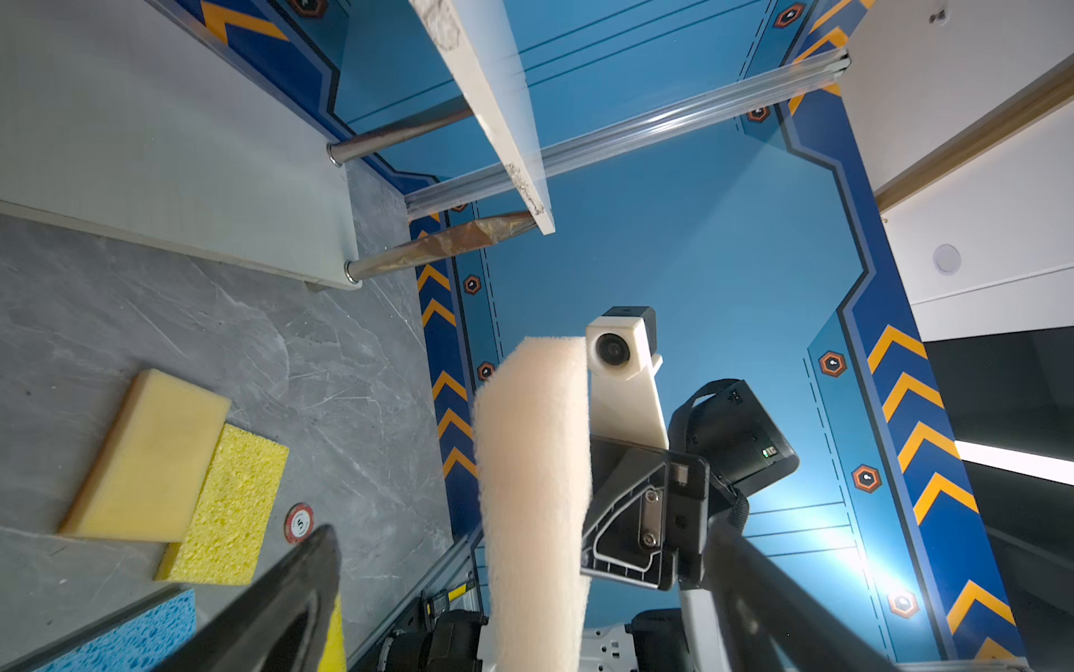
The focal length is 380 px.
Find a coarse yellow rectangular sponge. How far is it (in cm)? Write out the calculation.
Position in the image: (214, 556)
Edge pixels: (196, 503), (265, 530)
Span in the image = sqrt((265 - 196)**2 + (530 - 503)**2) = 74 px
Actual span ~ 6.9 cm
Distance = focal length * actual span / span in the image = 380 * 6.9 / 74 = 35.4 cm
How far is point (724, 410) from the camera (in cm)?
27.6
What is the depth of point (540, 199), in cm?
36.5
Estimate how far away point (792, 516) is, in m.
0.697
